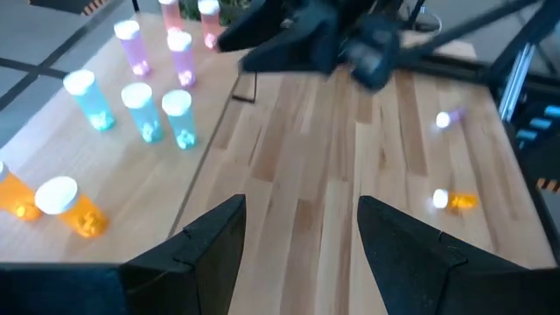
Reading the objects left to right like words in a sentence, does the orange medicine bottle at column 16, row 193 come after or before the pink bottle at column 171, row 23? before
Is the list [the orange medicine bottle at column 16, row 193, the pink bottle at column 171, row 23] already sorted by image x from largest to smallest, with x growing rightward? no
Which wording, closer to or farther from, turns 'the pink bottle at column 171, row 23 is ___ the lens than the white cap at column 57, row 195' into a correct statement? farther from
If y grows downward from the top of the photo, does the pink bottle at column 171, row 23 have a bigger y than the white cap at column 57, row 195? no
Suppose the image is rotated 180 degrees. Which of the white cap at column 57, row 195 or the pink bottle at column 171, row 23 would end up nearer the bottom edge? the pink bottle
If the orange medicine bottle at column 16, row 193 were perfectly sharp in this shot, would any blur on the pink bottle at column 171, row 23 come from it being in front of the focus or behind the focus? behind the focus
